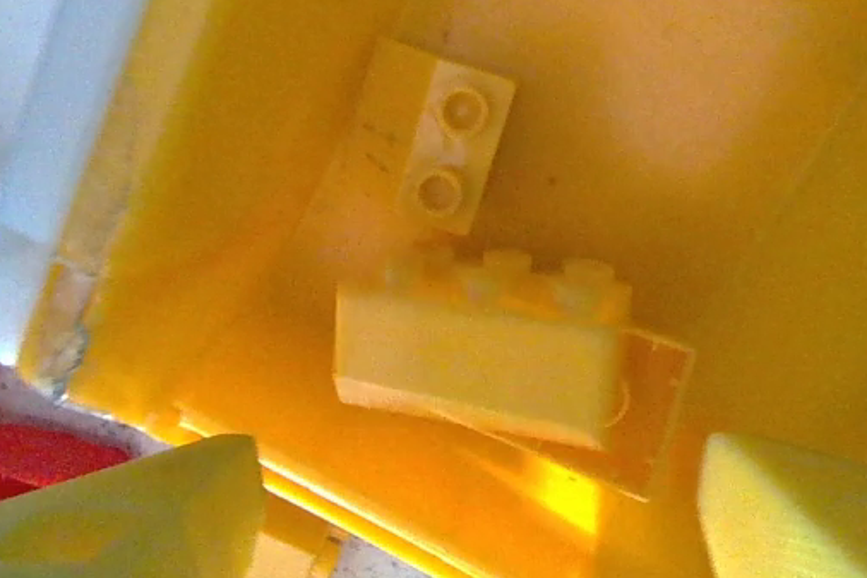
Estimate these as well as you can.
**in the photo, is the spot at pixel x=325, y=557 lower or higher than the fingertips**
Lower.

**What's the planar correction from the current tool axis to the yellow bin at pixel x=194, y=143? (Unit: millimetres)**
Left by 42 millimetres; up by 39 millimetres.

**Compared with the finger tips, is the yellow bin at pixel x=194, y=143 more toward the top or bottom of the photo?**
Top.

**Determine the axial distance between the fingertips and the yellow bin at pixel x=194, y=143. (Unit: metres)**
0.024 metres.

